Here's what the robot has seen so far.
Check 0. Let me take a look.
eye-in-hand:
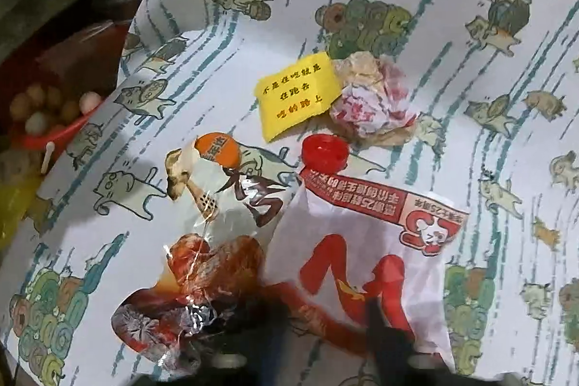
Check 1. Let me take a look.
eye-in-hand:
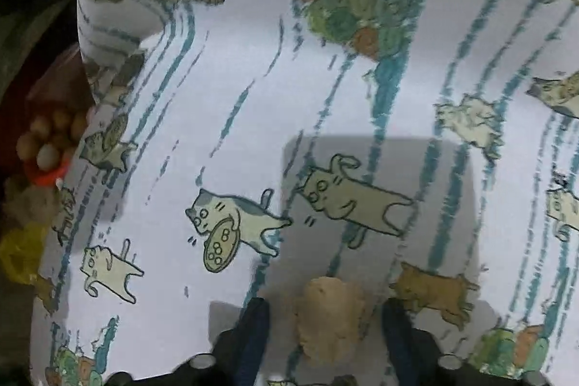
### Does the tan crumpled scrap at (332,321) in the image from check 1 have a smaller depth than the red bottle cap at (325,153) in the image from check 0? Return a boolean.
True

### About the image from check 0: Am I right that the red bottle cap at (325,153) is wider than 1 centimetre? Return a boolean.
True

